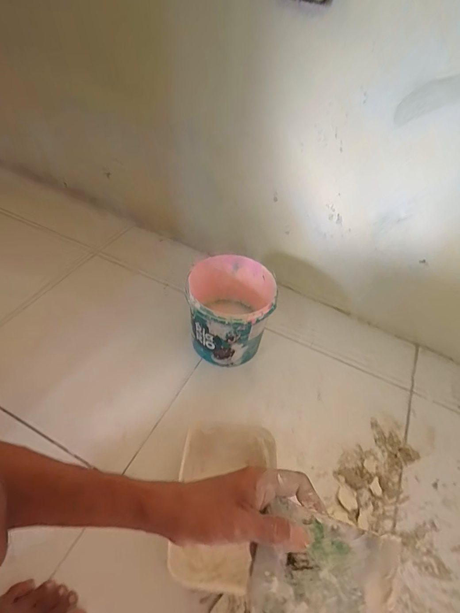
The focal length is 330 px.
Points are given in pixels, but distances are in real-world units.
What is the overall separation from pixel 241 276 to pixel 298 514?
457 millimetres

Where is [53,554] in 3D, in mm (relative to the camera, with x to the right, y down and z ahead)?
(-240, 337, 452)

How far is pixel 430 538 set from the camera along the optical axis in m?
0.501

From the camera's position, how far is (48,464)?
30.8 centimetres

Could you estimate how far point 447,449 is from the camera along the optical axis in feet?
1.941

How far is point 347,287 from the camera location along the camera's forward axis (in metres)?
0.766

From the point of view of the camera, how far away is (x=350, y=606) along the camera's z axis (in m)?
0.251

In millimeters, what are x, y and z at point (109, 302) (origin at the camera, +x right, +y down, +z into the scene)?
(-318, -11, 878)

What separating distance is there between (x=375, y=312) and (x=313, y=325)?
0.475 ft

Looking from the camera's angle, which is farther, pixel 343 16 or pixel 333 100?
pixel 333 100

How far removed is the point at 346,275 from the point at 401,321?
0.522 ft

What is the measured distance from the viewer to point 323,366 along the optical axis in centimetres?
69.4

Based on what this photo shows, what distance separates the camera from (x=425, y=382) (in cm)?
68.7

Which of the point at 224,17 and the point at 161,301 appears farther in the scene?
the point at 161,301

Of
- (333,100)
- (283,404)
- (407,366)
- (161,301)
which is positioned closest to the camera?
(333,100)

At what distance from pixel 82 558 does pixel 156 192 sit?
104.9 centimetres

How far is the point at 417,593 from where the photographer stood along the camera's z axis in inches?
17.90

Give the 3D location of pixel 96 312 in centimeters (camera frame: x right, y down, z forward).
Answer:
(-35.8, 1.7, 89.4)

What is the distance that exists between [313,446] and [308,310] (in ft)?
1.061

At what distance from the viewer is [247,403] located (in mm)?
618

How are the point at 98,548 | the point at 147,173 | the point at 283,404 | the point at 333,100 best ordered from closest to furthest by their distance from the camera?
1. the point at 98,548
2. the point at 333,100
3. the point at 283,404
4. the point at 147,173

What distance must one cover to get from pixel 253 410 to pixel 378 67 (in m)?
0.581

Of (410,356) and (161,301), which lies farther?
(161,301)
